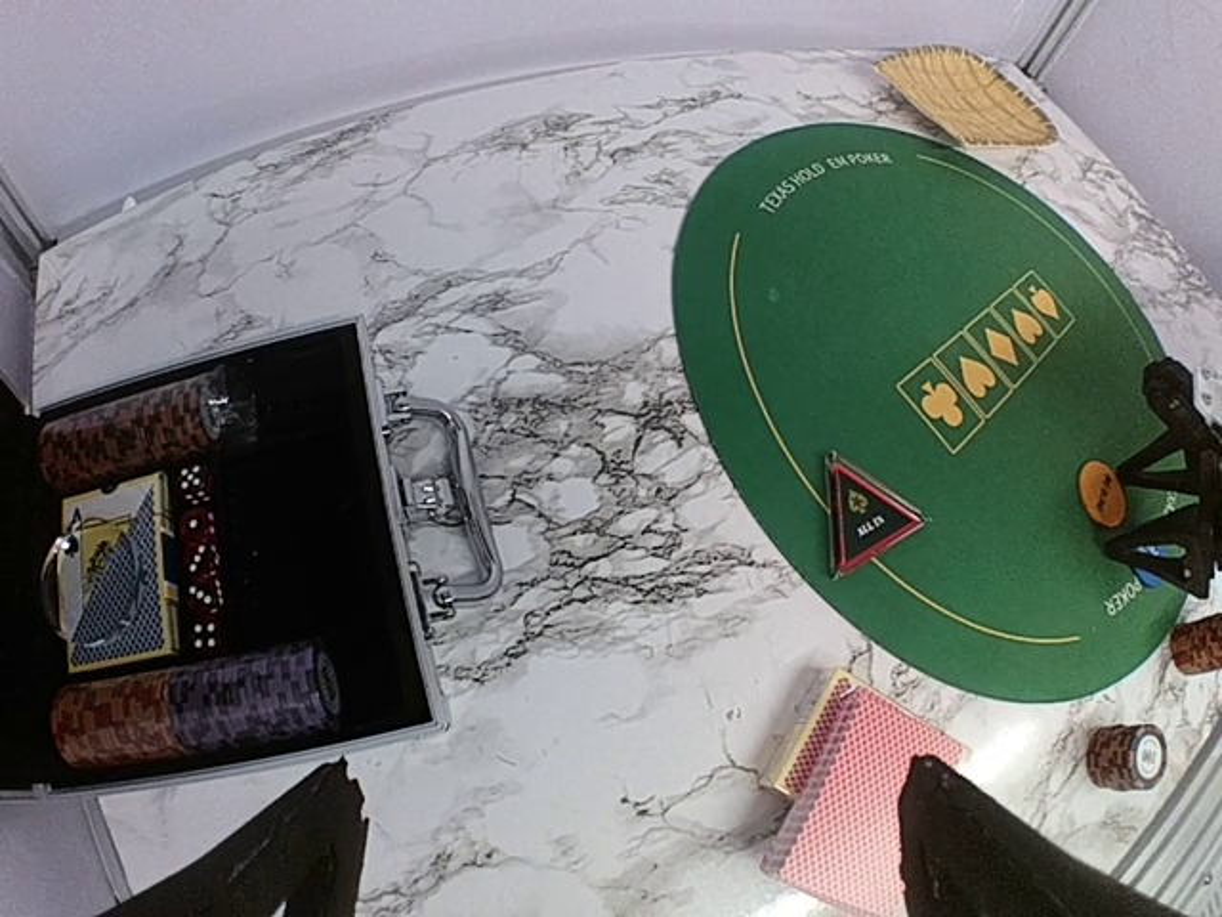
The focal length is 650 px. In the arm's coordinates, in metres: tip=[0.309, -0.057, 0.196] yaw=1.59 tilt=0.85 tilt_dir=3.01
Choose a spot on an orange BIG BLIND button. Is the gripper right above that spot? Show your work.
Orange BIG BLIND button: at (1100, 491)
Going straight down, the gripper lands at: (561, 761)
Offset right in the image ≈ 0.369 m
Offset up in the image ≈ 0.139 m
Image right, in the arm's axes = (cos(yaw), sin(yaw)) = (cos(1.59), sin(1.59)) = (-0.019, 1.000)
Image up, in the arm's axes = (-sin(yaw), cos(yaw)) = (-1.000, -0.019)
Move = offset right × image right + offset up × image up = 0.369 × (-0.019, 1.000) + 0.139 × (-1.000, -0.019) = (-0.146, 0.366) m
Goal = tip + move = (0.309, -0.057) + (-0.146, 0.366) = (0.163, 0.309) m
Length of the move = √((-0.146)² + 0.366²) = 0.394 m
Lined up (within 0.02 m)? 0.394 ≥ 0.02, so no
